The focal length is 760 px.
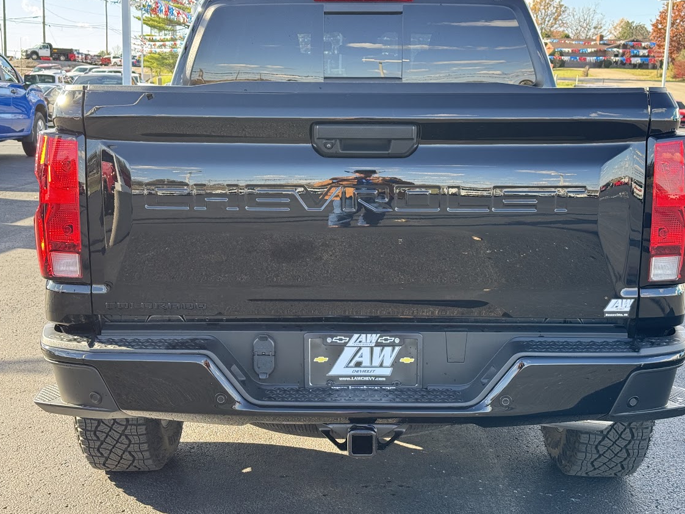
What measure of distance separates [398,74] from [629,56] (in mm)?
74526

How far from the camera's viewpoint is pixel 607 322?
2.67 metres

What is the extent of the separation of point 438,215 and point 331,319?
0.52m

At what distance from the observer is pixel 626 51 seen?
73055mm

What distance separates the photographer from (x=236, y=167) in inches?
100

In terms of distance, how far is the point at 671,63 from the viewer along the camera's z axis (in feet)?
221

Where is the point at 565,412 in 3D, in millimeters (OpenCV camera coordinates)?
(781, 546, 2673)

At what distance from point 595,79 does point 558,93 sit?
58.0 meters

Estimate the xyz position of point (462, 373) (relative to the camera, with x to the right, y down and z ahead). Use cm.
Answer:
(42, 41, 269)

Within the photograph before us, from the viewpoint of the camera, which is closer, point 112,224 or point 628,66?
point 112,224

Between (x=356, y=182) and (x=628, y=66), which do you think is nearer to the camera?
(x=356, y=182)

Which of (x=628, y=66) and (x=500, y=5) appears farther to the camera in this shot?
(x=628, y=66)

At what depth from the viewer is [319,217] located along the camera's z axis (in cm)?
257

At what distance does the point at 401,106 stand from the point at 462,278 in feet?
2.03

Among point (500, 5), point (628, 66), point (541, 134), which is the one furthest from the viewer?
point (628, 66)

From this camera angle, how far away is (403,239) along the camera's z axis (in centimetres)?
260

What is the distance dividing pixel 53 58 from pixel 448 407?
258 feet

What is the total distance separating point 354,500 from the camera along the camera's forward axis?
10.8 ft

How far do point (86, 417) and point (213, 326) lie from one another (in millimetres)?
592

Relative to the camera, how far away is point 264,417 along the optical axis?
2628 millimetres

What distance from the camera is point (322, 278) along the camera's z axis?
264 centimetres

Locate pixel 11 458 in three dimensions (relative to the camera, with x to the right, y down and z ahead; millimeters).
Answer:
(-1576, 959, 3663)

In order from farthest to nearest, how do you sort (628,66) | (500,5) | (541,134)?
(628,66), (500,5), (541,134)
